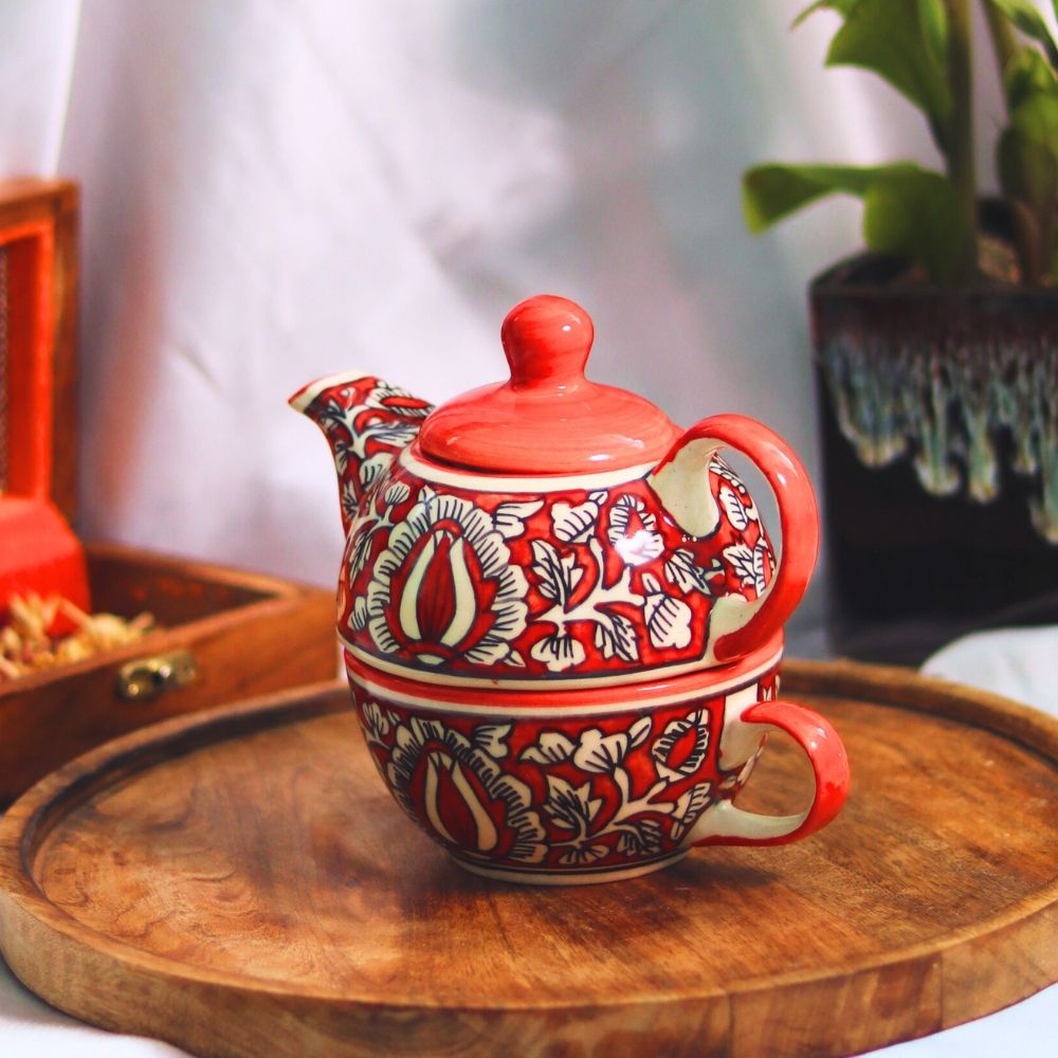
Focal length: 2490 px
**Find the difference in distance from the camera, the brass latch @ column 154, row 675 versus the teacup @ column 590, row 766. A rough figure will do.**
about 208 millimetres

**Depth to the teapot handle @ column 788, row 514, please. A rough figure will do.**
about 677 millimetres

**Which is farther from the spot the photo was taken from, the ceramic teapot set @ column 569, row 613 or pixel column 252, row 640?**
pixel column 252, row 640

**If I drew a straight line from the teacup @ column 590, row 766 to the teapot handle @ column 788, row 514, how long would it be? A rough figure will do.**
about 88 millimetres

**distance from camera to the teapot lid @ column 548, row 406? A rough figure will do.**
about 707 millimetres

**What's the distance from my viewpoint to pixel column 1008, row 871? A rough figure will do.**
about 721 millimetres

